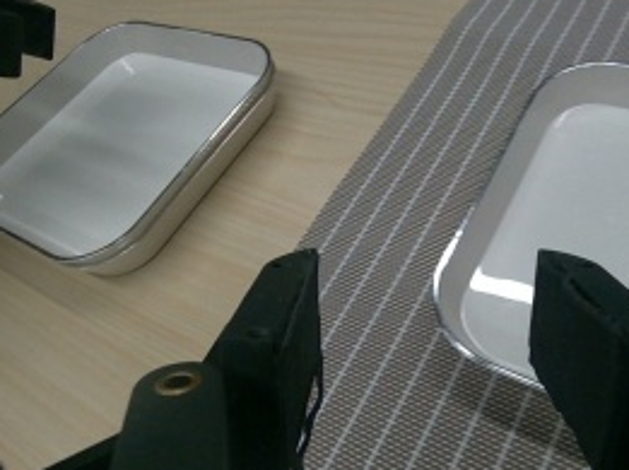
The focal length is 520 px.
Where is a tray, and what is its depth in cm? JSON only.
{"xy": [87, 172], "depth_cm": 28.6}
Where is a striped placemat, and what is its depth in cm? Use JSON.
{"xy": [444, 461], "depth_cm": 17.1}
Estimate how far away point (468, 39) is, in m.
0.284
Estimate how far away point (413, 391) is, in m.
0.186
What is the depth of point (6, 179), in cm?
29.7
